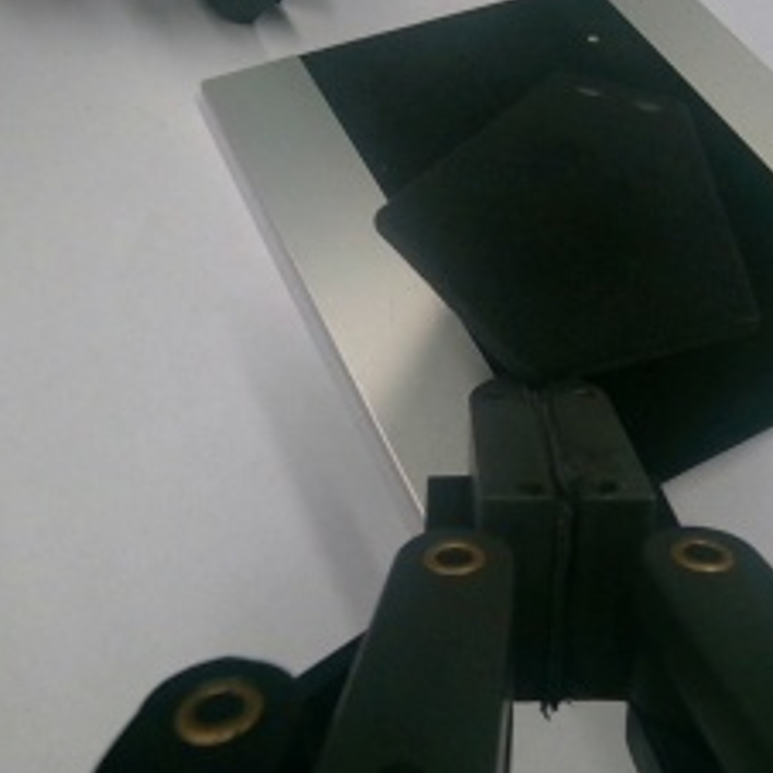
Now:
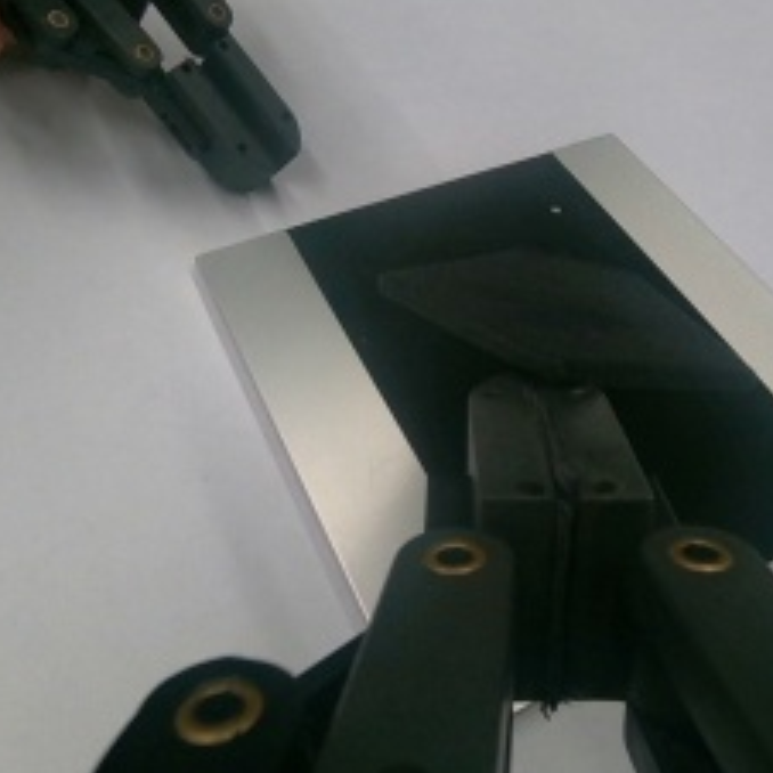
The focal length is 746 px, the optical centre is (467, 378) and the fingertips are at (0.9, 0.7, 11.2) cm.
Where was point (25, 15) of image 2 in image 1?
out of view
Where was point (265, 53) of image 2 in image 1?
out of view
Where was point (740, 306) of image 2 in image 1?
out of view
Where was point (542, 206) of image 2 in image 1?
[577, 34]
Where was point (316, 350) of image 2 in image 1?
[335, 187]
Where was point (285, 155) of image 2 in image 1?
out of view
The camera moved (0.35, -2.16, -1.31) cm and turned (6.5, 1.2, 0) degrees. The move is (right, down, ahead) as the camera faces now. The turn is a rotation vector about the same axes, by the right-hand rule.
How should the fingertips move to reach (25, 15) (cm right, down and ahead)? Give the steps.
Same point in image 1: out of view, so can't triangulate
Estimated depth ≈ 22.1 cm
Right of the camera ≈ -13.2 cm
Down from the camera ≈ -10.9 cm
Offset = (right, down, depth) − fingertips = (-13.2, -10.9, 22.1) − (0.9, 0.7, 11.2) = (-14.1, -11.6, 10.9) cm
Is that point where the fingertips would close? no
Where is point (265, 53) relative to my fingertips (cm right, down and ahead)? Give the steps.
Same point in image 1: out of view, so can't triangulate
Estimated depth ≈ 29.8 cm
Right of the camera = (x − centre x) × depth ÷ focal length = (265 − 467) × 29.8 ÷ 746 = -8.1 cm
Down from the camera = (y − centre y) × depth ÷ focal length = (53 − 378) × 29.8 ÷ 746 = -13.0 cm
Offset = (right, down, depth) − fingertips = (-8.1, -13.0, 29.8) − (0.9, 0.7, 11.2) = (-9.0, -13.7, 18.6) cm
Is that point where the fingertips would close? no
